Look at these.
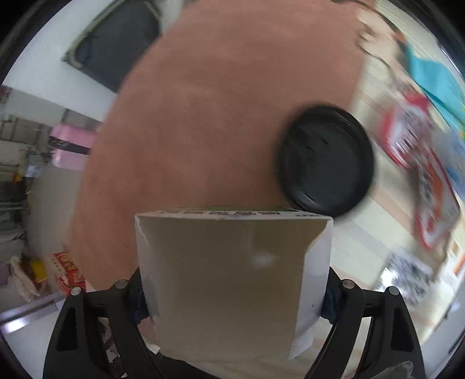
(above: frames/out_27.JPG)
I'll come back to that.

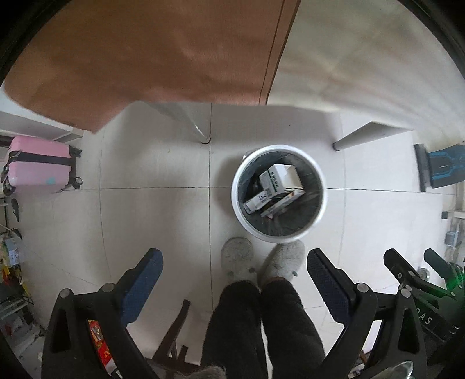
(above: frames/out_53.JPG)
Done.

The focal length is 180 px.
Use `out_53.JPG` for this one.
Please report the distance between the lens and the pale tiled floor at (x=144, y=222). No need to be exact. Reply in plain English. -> It's about 66cm away.
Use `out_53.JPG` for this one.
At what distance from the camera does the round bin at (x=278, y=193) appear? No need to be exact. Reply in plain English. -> The camera is 44cm from the round bin at (x=278, y=193).
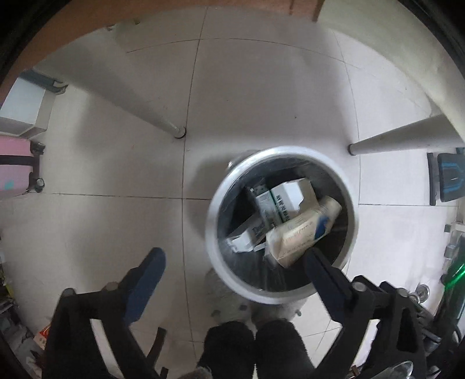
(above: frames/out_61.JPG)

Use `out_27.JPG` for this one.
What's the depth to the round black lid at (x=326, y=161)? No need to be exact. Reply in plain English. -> It's about 12cm away.
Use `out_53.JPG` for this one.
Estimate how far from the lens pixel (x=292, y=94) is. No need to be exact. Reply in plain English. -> About 20cm.
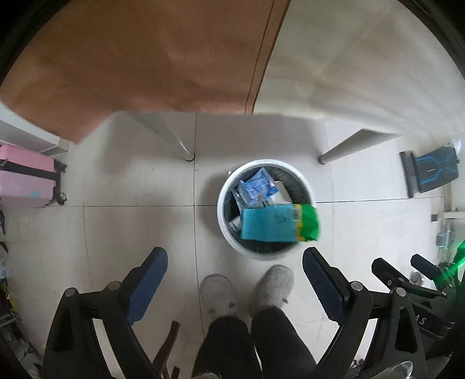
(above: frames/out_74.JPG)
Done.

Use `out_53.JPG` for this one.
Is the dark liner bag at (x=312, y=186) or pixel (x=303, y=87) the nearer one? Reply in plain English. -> Pixel (x=303, y=87) is in front.
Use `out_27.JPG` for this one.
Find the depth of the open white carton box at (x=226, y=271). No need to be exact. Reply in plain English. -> Roughly 6cm from the viewpoint.
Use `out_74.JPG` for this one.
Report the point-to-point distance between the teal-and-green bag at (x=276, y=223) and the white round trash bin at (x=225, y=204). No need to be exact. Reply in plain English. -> Close to 12cm.
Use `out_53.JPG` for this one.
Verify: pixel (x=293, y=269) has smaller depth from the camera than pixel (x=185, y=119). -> No.
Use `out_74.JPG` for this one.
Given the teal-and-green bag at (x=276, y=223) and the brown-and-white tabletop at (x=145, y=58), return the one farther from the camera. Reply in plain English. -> The more distant is the teal-and-green bag.
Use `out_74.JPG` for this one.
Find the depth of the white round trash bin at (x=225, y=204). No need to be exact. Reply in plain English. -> Roughly 40cm from the viewpoint.
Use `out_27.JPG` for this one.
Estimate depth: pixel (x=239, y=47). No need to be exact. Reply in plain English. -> I'd say 14cm.
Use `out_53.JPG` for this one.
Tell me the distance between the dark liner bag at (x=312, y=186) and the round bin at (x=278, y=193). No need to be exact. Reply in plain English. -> Roughly 10cm in a straight line.
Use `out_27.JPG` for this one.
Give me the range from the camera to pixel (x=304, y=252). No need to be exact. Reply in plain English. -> Around 6cm.
